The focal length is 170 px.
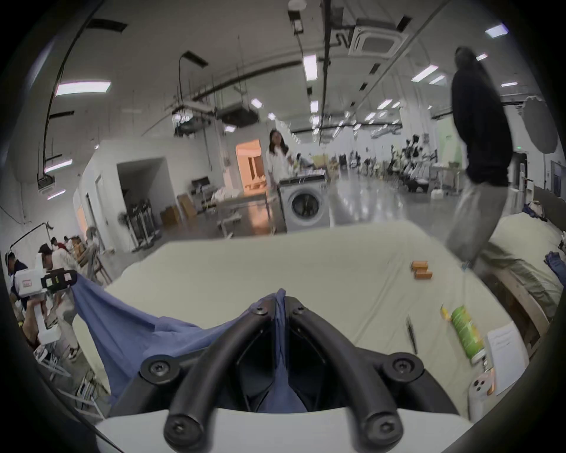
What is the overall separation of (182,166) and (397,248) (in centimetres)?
669.2

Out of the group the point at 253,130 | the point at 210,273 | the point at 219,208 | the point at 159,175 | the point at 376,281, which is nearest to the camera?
the point at 376,281

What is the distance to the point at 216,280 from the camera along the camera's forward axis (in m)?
0.723

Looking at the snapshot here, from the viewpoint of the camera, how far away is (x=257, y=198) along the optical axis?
7.187 ft

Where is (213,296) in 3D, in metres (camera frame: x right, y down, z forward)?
(-0.289, 0.286, 0.616)

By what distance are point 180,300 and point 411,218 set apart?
3128 mm

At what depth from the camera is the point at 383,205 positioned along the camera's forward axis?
312.3 centimetres

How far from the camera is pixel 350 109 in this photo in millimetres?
6611

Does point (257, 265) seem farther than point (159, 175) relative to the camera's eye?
No

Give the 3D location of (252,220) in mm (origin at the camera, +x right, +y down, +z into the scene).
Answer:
(-691, -146, 3753)

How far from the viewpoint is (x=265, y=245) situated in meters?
0.991

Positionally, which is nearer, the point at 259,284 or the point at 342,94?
the point at 259,284

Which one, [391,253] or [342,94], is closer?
[391,253]

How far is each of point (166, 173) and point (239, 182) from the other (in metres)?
3.284

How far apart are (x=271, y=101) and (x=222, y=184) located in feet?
16.629

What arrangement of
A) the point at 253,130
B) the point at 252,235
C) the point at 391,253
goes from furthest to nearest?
the point at 253,130 > the point at 252,235 > the point at 391,253

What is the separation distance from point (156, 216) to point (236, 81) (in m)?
5.551

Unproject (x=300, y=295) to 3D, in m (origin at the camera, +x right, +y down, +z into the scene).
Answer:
(0.061, 0.241, 0.555)

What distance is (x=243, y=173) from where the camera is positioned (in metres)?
7.177

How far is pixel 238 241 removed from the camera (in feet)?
3.655

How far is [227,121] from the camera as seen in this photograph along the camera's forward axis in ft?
17.301

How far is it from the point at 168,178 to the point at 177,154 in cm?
106.0

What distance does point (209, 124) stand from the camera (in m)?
5.626
